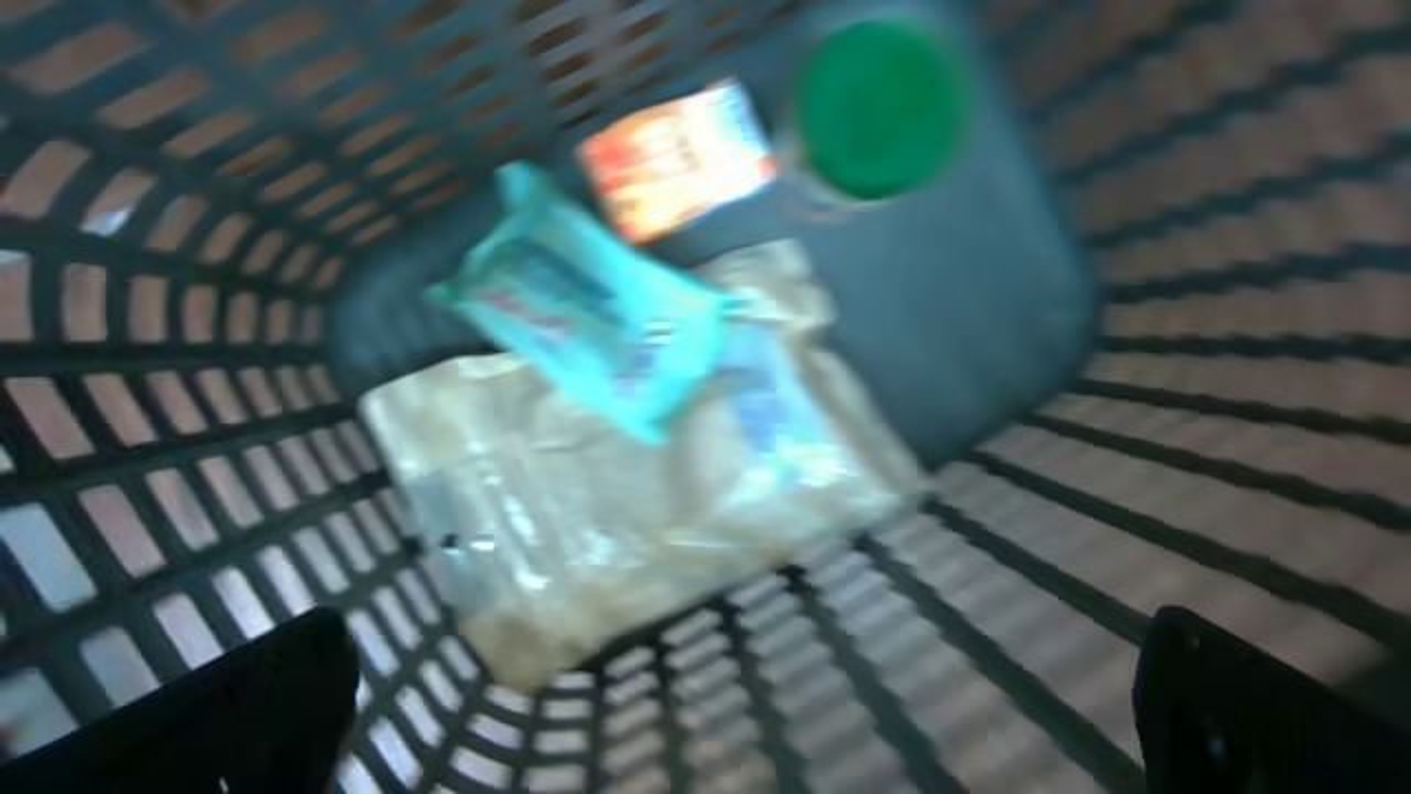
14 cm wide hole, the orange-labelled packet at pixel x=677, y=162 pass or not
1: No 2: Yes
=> 2
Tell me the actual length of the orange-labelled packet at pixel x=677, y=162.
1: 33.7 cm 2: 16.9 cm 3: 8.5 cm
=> 3
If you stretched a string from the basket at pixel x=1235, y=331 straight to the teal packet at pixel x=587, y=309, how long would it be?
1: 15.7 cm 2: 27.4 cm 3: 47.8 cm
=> 2
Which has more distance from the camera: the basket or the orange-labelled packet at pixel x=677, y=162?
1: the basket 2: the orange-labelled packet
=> 2
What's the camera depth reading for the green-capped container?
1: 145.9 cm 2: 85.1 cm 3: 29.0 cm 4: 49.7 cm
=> 3
